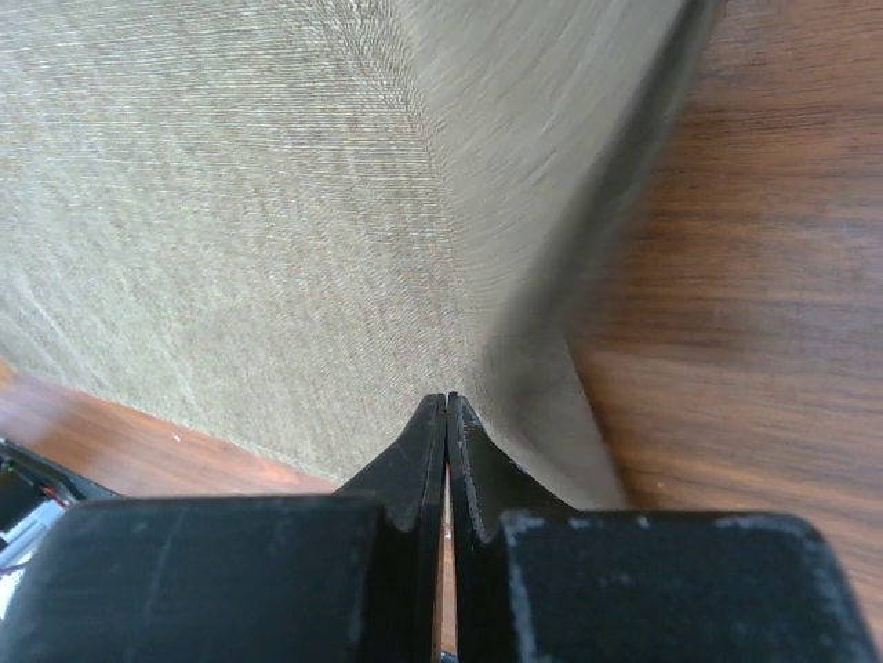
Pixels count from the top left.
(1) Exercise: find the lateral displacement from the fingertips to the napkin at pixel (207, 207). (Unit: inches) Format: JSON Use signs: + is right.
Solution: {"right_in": -3.4}
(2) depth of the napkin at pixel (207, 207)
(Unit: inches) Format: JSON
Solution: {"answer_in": 7.6}
